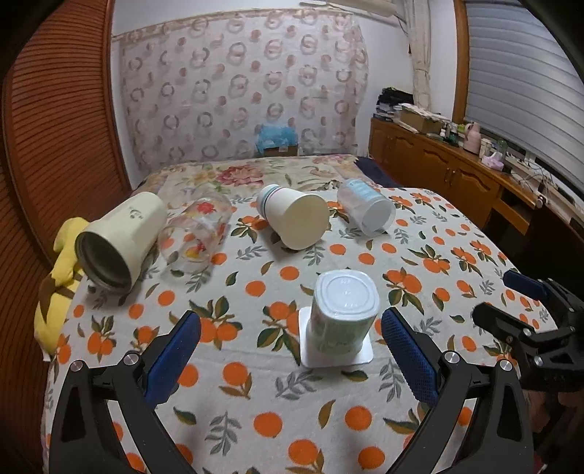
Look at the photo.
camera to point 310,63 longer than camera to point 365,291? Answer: Yes
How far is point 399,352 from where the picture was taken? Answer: 3.4 in
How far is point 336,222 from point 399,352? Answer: 10.0 in
